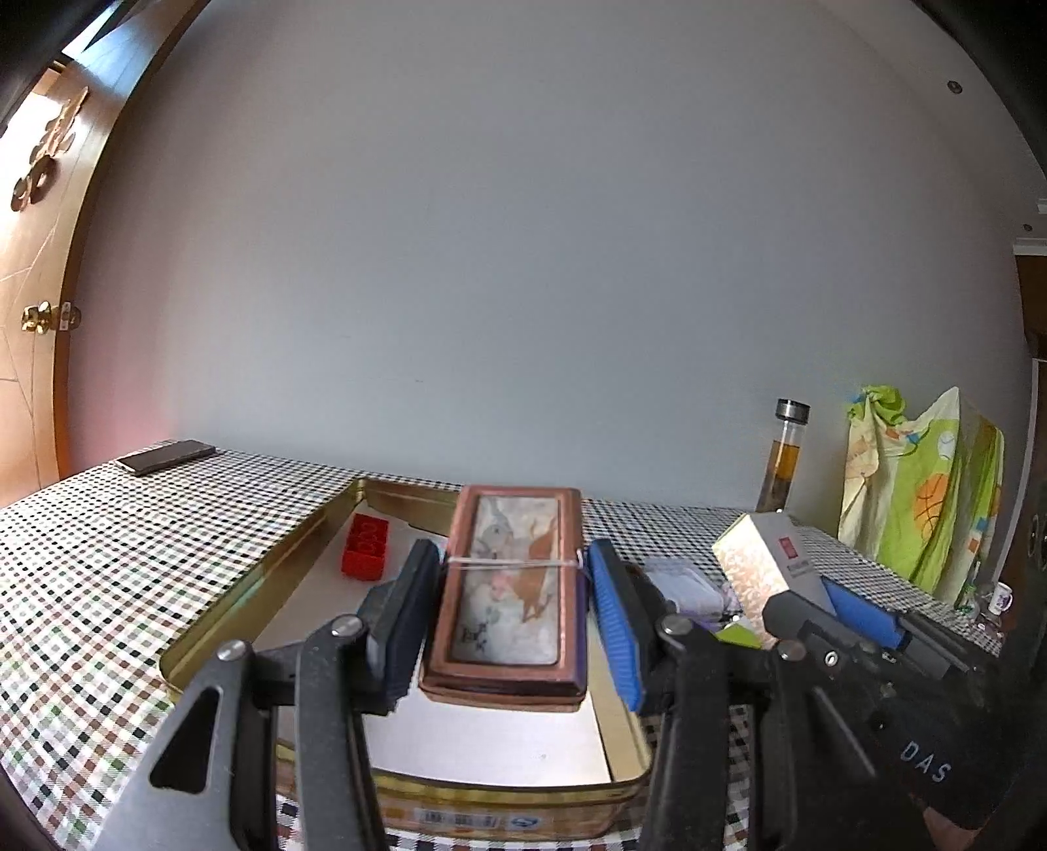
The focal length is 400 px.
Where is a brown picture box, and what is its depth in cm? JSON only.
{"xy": [507, 645], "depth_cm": 9.0}
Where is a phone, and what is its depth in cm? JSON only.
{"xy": [187, 450], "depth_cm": 43.3}
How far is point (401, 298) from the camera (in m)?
0.518
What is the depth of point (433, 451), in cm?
56.5
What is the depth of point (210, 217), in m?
0.447
